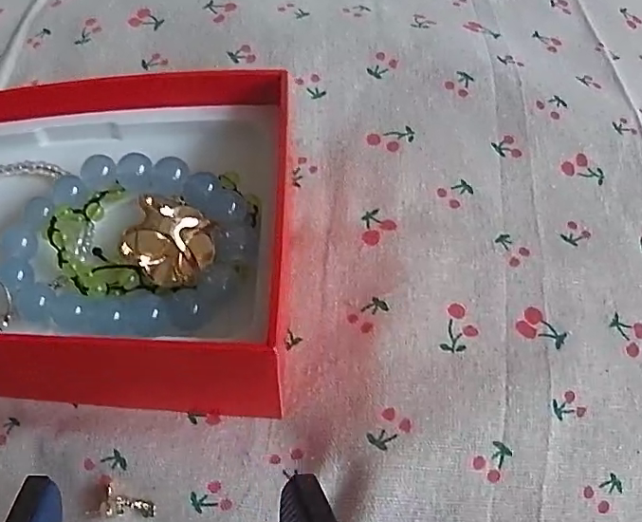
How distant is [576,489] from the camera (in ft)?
0.520

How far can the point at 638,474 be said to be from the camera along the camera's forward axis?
0.160 m

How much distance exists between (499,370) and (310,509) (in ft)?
0.330

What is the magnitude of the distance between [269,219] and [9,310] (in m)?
0.080

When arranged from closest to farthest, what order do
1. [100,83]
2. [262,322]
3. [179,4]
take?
[262,322]
[100,83]
[179,4]

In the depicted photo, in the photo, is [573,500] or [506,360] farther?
[506,360]

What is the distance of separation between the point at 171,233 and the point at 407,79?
13.4 centimetres

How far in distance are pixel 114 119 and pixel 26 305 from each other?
72mm

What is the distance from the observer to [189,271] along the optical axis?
156 mm

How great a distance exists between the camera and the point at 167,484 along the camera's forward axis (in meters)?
0.161

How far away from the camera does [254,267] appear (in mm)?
156

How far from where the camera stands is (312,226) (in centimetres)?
21.2

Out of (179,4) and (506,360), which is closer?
(506,360)

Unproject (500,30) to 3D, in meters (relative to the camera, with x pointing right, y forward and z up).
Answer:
(0.093, 0.264, 0.113)

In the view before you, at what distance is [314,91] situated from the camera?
0.784ft

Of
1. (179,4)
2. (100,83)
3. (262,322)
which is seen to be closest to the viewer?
(262,322)

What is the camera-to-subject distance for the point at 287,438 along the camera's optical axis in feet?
0.562

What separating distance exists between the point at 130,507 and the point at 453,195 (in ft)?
0.512

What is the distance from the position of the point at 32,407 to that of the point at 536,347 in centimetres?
16.9

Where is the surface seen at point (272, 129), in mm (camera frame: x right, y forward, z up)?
(-14, 180, 41)

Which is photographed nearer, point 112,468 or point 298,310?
point 112,468

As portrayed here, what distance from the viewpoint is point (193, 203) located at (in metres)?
0.166

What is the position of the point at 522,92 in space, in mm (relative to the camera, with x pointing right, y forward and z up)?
(90, 236, 73)
